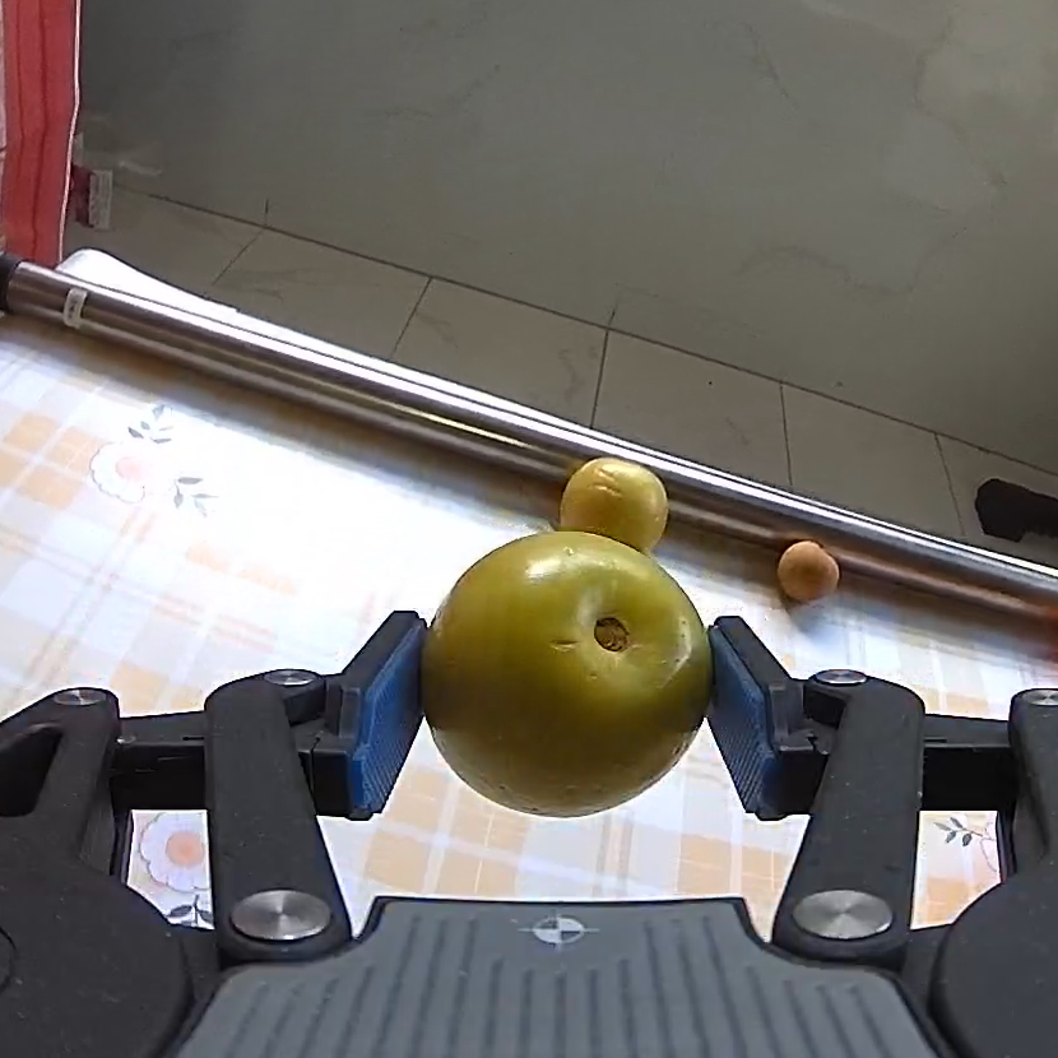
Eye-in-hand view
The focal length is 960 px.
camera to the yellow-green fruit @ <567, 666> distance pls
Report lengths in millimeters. 126 millimeters
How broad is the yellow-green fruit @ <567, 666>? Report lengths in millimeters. 41 millimeters
